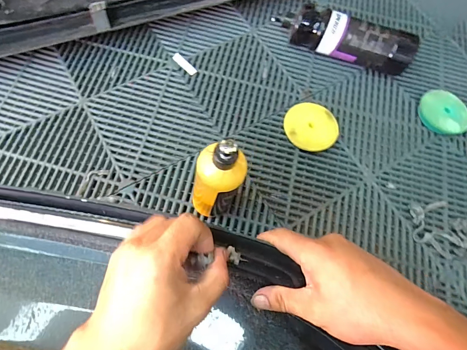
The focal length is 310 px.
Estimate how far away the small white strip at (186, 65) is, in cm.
63.3
